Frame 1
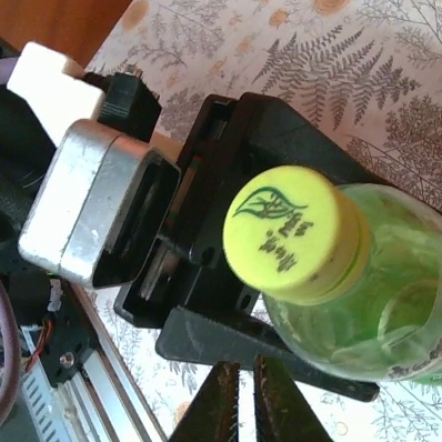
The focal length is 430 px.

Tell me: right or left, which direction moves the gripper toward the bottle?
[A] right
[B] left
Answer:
[A]
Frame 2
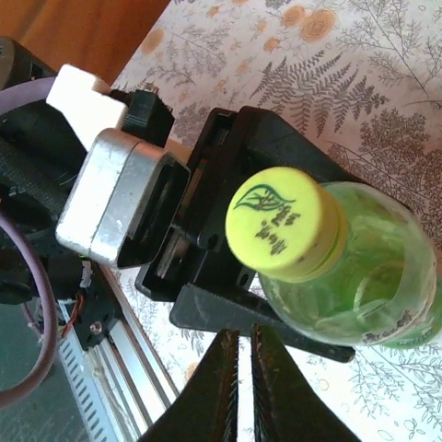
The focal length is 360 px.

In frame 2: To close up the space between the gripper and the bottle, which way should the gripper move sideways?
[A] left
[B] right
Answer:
[B]
